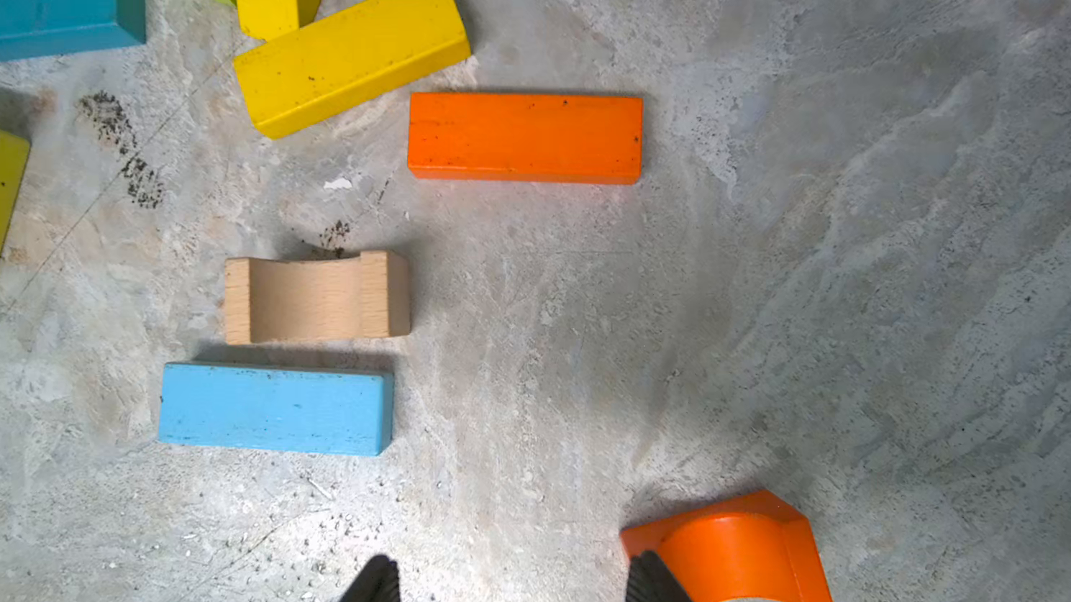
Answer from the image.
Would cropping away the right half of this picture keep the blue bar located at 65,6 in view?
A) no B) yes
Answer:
B
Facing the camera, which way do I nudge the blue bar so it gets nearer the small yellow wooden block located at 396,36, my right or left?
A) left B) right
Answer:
A
